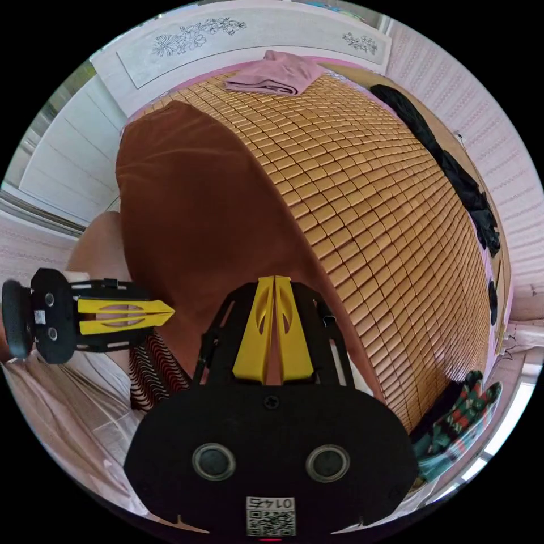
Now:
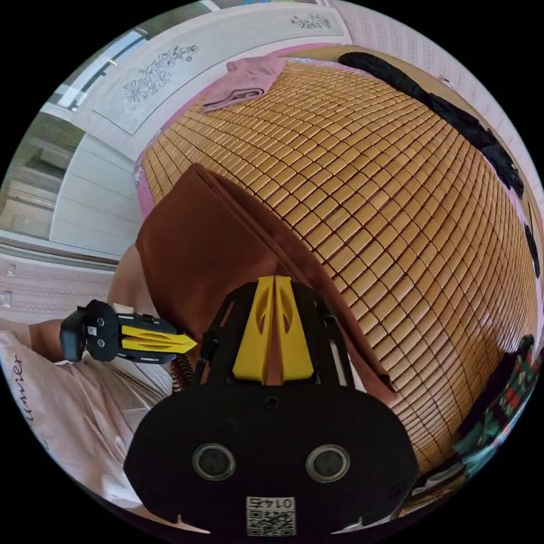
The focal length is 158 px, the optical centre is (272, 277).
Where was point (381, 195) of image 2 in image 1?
[385, 237]
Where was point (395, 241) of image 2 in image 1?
[387, 280]
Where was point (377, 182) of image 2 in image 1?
[384, 224]
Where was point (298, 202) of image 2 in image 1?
[315, 222]
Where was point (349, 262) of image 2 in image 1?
[349, 293]
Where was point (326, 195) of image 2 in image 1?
[342, 224]
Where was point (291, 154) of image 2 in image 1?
[316, 169]
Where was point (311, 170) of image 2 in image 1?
[332, 192]
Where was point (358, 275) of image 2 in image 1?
[354, 306]
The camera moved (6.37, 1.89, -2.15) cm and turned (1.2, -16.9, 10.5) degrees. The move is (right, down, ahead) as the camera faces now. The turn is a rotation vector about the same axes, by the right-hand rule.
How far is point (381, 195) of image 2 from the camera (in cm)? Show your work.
Same point in image 1: (385, 237)
Lens distortion: too large to triangulate
Depth ≈ 17.2 cm
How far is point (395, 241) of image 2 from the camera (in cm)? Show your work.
Same point in image 1: (387, 280)
Lens distortion: too large to triangulate
Depth ≈ 16.5 cm
